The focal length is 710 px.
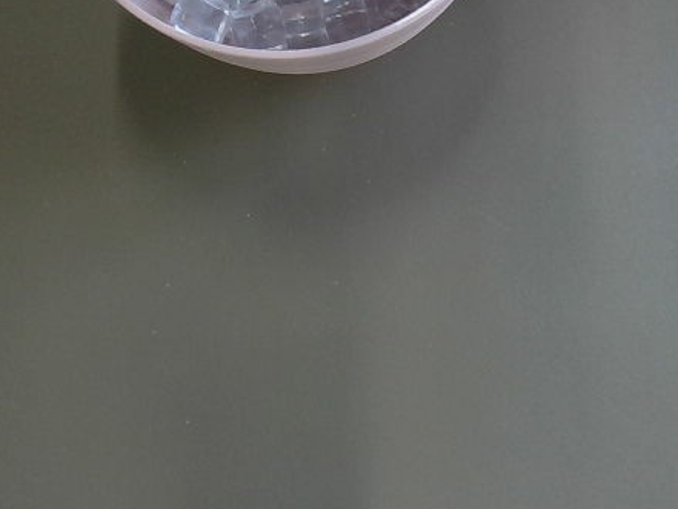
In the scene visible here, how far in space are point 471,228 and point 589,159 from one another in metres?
0.071

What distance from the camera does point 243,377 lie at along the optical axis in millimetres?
360

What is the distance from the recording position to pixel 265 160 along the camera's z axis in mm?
369

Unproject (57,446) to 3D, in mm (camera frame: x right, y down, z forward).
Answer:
(-139, 95, 365)

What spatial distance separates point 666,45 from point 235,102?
226 mm

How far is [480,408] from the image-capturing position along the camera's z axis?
0.349 meters

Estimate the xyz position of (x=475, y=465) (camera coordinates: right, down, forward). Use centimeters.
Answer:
(6.7, 10.3, 34.7)

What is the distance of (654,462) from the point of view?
340mm

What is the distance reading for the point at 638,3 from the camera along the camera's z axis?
360 millimetres

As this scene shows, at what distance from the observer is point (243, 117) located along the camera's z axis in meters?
0.372

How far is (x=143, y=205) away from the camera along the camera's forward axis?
0.372 metres

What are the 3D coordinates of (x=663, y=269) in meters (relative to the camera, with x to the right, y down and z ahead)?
(0.162, 0.008, 0.347)

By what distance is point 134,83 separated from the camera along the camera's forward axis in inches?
14.91

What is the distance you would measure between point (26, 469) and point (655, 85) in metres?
0.372

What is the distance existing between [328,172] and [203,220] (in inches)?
2.69

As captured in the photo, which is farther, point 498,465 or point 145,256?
point 145,256

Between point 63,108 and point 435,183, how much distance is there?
0.199 metres

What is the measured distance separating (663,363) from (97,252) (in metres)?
0.290

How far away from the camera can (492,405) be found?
1.144ft

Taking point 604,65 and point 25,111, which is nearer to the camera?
point 604,65

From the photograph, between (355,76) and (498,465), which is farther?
(355,76)
